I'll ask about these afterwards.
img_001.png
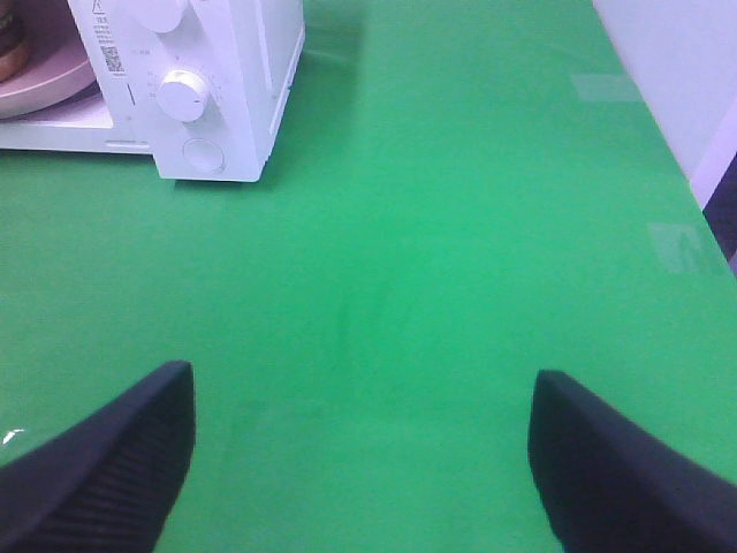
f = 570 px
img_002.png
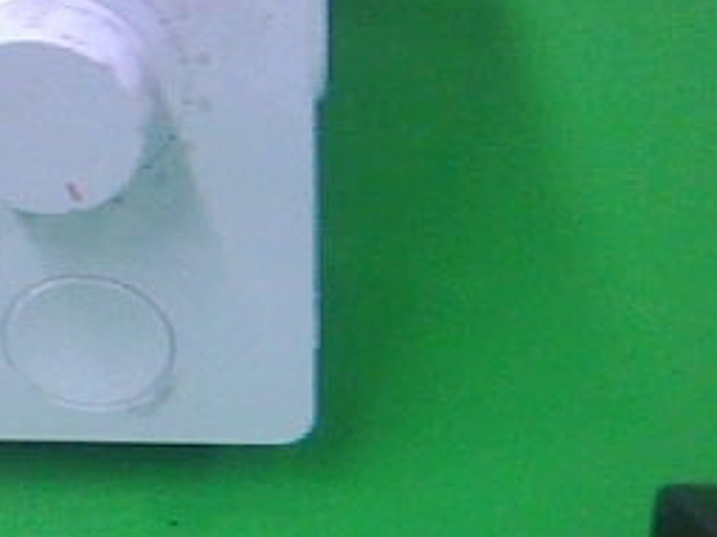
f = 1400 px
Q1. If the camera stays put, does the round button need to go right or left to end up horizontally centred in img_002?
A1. Right.

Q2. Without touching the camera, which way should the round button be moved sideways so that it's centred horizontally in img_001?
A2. Right.

